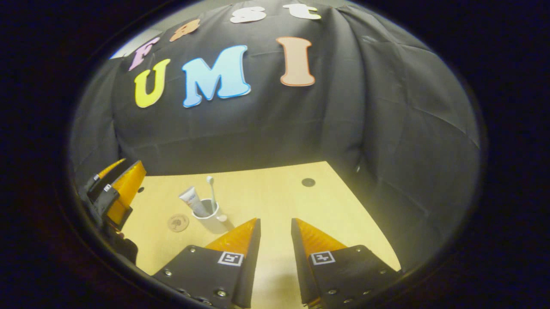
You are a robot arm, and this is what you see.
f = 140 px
Looking through the camera, pixel (188, 70) is about 17.8 inches away.
Along the camera's viewing axis, pixel (349, 198) is 16.6 inches out.
The depth at pixel (371, 92) is 18.8 inches.
Relative to the camera, pixel (274, 118) sits at a depth of 23.6 inches.
The depth at pixel (246, 56) is 17.8 inches.
